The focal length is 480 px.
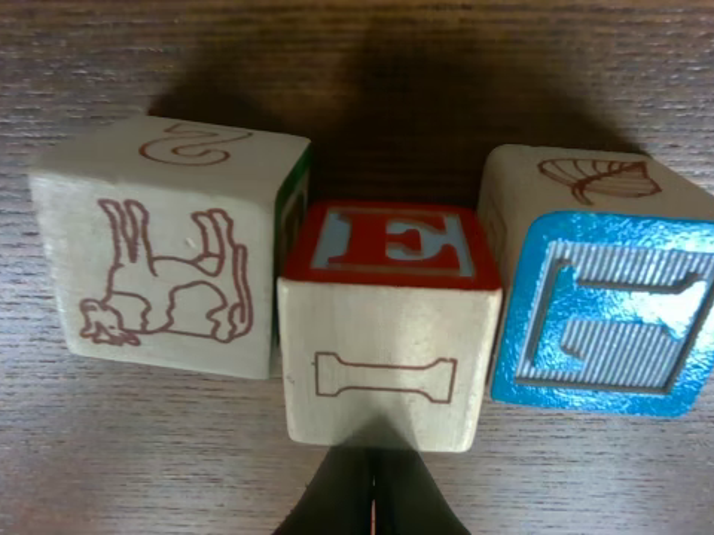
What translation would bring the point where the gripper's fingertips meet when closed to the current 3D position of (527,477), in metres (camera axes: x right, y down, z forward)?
(0.041, 0.019, 0.027)

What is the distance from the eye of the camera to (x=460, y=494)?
0.126 m

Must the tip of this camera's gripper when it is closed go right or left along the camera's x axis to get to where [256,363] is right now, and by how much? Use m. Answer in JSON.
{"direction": "left", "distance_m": 0.017}

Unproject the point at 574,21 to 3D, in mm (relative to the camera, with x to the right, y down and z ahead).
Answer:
(34, -38, 73)

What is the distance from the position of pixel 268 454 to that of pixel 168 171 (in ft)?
0.283

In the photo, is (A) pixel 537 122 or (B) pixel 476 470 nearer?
(A) pixel 537 122

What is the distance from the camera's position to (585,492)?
0.403 ft

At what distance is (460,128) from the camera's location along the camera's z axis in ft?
0.268

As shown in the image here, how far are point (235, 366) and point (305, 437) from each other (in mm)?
17

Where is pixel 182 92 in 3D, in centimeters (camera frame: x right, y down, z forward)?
(-3.0, -3.0, 8.2)

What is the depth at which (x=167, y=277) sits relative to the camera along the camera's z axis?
6.4 centimetres

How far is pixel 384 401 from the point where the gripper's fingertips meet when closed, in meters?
0.028

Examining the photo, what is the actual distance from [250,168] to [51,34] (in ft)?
0.148

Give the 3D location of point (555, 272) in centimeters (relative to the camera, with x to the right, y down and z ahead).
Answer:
(2.5, 0.1, 5.9)

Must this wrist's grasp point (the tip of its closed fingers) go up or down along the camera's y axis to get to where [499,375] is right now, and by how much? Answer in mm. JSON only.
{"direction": "up", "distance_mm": 19}

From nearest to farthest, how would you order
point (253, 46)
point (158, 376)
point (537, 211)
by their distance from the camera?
point (537, 211) < point (253, 46) < point (158, 376)

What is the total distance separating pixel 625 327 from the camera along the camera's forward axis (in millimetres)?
62

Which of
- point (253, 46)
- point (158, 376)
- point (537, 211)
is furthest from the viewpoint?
point (158, 376)

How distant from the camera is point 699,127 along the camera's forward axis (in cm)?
7.8

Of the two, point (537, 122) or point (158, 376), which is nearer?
point (537, 122)

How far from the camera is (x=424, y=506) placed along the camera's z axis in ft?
0.199

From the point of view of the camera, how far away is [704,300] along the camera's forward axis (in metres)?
0.060

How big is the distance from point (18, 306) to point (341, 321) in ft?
0.273

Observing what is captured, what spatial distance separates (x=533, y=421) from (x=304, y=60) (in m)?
0.093

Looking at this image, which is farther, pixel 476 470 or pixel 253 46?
pixel 476 470

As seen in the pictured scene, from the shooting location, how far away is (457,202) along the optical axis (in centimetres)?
8.8

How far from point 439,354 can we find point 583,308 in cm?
2.0
